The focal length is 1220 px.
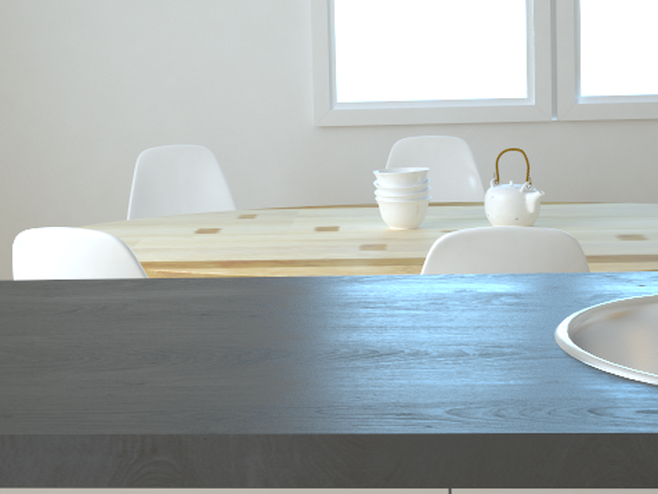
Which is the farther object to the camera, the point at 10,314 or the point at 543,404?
the point at 10,314

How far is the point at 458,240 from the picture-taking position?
2.18 m

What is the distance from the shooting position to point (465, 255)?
7.17 ft

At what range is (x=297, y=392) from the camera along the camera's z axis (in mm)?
1018

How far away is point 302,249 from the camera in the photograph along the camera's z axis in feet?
9.90

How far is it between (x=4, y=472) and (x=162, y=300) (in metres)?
0.47

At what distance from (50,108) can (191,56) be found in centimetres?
62

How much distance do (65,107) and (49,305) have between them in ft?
12.0

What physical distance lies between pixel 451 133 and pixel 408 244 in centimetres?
185

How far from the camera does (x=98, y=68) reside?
486 cm

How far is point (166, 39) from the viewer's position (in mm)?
4831

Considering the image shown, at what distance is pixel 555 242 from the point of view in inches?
85.5

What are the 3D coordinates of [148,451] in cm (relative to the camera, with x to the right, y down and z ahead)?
(-13, 15, 92)

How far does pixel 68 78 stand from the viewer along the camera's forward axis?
16.0ft

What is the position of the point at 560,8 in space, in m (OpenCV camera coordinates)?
(0.89, -0.92, 4.69)

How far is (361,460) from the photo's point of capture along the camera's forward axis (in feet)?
3.00

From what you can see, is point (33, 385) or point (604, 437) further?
point (33, 385)

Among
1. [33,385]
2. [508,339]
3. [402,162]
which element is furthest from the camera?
[402,162]

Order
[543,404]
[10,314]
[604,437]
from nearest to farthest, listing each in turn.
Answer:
[604,437] < [543,404] < [10,314]

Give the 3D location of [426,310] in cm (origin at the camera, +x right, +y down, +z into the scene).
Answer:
(10, 7, 130)

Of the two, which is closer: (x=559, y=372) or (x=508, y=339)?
(x=559, y=372)

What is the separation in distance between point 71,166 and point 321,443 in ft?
13.7

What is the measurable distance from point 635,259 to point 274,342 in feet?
5.79
